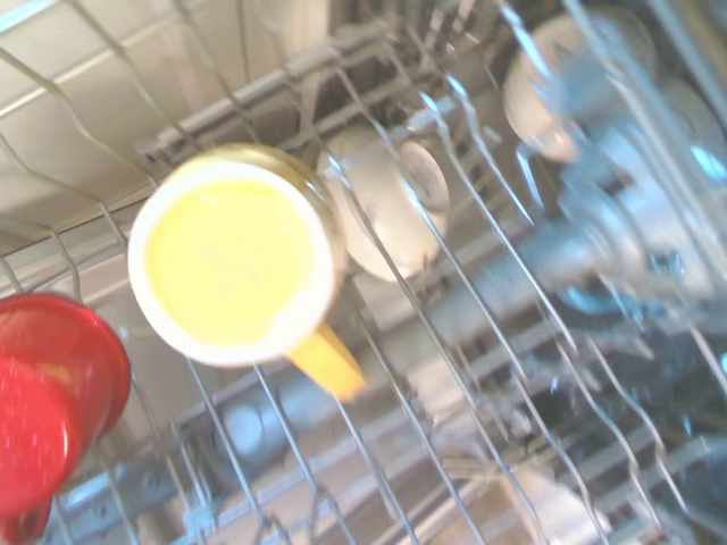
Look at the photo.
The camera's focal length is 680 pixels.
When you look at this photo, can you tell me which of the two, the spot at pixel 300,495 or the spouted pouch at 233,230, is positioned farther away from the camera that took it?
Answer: not in frame
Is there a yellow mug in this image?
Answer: yep
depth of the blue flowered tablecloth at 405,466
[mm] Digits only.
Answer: no blue flowered tablecloth visible
